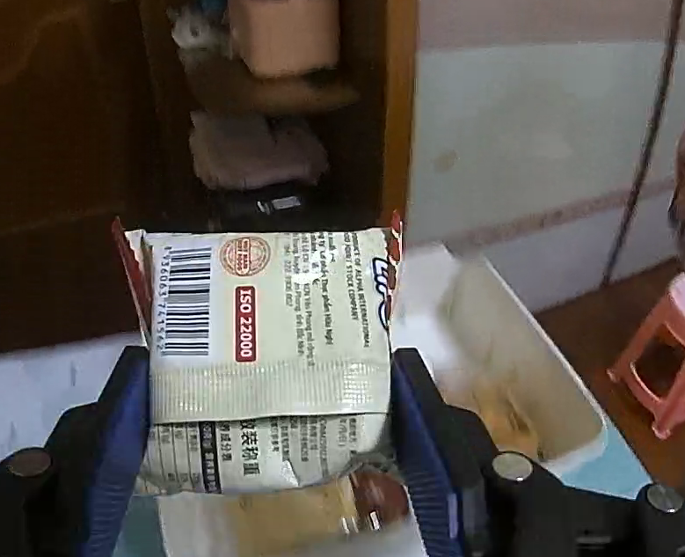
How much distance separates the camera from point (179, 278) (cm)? 11.1 centimetres
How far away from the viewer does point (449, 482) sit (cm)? 7.4 centimetres
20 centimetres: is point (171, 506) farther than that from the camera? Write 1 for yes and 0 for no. 1
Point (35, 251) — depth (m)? 1.505 metres
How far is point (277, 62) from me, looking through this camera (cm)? 94.2 centimetres
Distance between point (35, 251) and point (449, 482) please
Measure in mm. 1734 millimetres
